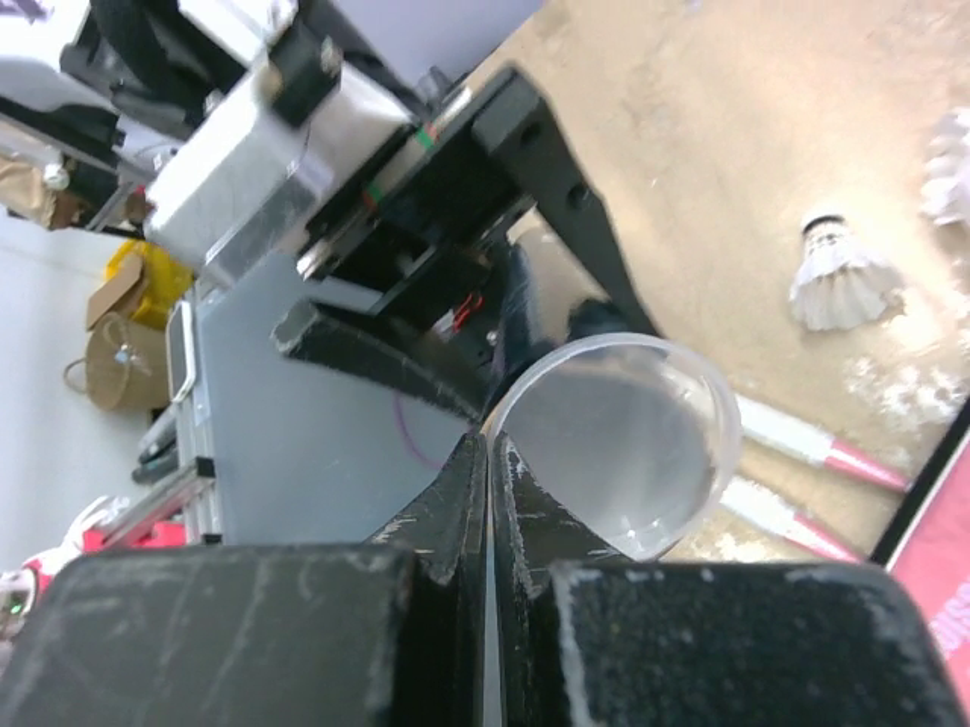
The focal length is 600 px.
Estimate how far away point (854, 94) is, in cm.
43.3
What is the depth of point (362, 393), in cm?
65.4
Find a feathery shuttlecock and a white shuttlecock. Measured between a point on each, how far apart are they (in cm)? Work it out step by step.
Feathery shuttlecock: pixel (948, 167), depth ≈ 38.2 cm
White shuttlecock: pixel (843, 287), depth ≈ 40.2 cm
Gap across the image ≈ 9.4 cm
Depth gap = 40.2 - 38.2 = 2.0 cm
Total distance = √(gap across the image² + depth gap²) = √(9.4² + 2.0²) = 9.6 cm
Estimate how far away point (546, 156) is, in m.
0.185
